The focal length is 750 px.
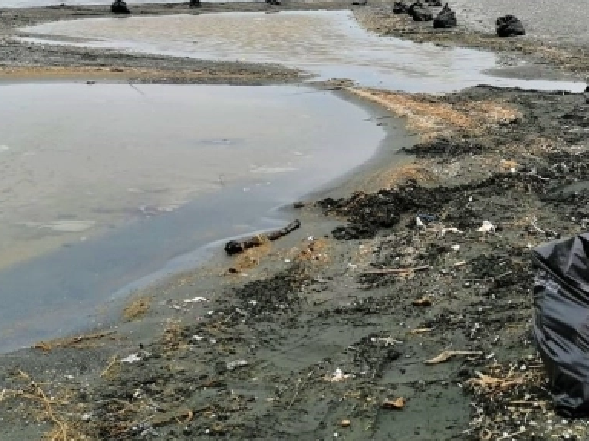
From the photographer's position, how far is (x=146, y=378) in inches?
182

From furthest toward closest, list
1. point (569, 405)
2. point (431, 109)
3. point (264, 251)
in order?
1. point (431, 109)
2. point (264, 251)
3. point (569, 405)

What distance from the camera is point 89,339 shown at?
519 cm

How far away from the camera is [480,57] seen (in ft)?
67.5

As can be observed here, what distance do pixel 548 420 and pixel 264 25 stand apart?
30.9m

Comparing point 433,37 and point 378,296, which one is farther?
point 433,37

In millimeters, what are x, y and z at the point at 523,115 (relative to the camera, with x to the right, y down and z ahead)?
(3684, -1683, 11625)

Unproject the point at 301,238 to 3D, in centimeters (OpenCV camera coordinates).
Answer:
(7, 16, 703)

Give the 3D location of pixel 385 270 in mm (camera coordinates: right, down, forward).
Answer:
(744, 401, 6031)

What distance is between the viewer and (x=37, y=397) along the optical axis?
14.7 feet

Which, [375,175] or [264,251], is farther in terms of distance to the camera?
[375,175]

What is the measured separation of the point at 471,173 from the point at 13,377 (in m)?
5.46

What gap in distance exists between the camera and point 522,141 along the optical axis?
9820 mm

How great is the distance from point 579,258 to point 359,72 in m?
14.4

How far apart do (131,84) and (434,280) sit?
11.5 m

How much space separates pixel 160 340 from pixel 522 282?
259cm

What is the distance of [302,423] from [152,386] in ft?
3.31

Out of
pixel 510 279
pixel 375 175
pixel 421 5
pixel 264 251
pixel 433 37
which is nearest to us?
pixel 510 279

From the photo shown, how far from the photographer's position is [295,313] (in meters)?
5.43

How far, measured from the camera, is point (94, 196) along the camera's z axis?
27.5 ft

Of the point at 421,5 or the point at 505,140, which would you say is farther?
the point at 421,5

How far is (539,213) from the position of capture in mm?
6979

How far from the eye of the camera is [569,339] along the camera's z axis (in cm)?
382
